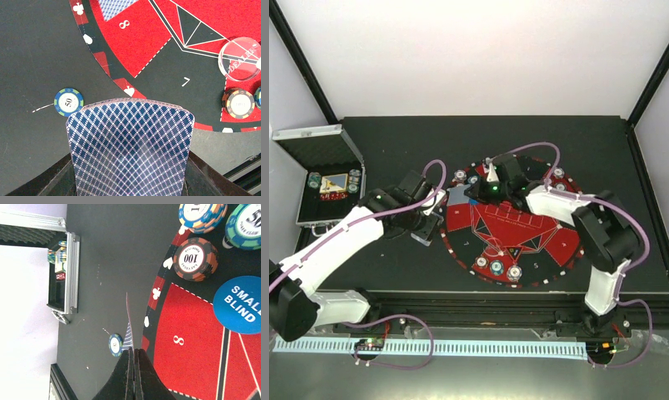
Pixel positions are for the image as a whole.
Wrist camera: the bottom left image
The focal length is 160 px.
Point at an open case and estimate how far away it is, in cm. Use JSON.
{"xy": [73, 273], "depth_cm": 41.2}
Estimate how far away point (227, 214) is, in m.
0.145
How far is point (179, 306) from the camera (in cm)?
18.3
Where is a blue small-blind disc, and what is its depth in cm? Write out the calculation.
Pixel: (240, 303)
Endpoints: (237, 277), (237, 332)
Size in pixels = 332 - 277 = 55 px
Real size ≈ 4.7 cm
Distance from the camera = focal length × real size / size in pixels = 160 × 4.7 / 55 = 13.7 cm
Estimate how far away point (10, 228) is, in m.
0.386
